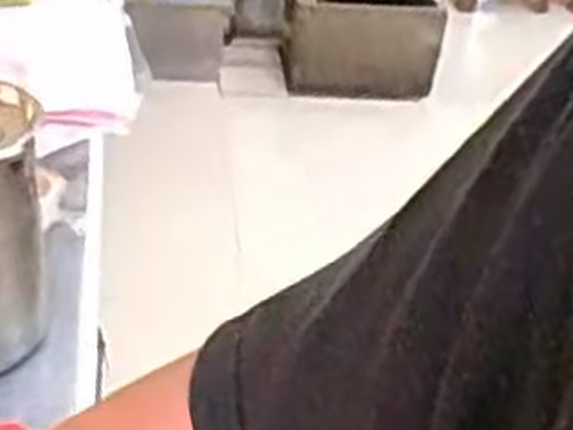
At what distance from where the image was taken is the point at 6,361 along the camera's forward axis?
97.4 centimetres

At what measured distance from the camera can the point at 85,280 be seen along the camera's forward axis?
117.1cm

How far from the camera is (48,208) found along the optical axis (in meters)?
1.156

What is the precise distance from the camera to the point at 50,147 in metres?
1.335

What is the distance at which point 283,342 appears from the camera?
358mm

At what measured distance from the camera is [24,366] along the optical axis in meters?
0.976

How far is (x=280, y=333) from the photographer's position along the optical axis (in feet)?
1.190

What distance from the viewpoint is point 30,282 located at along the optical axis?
1000 mm
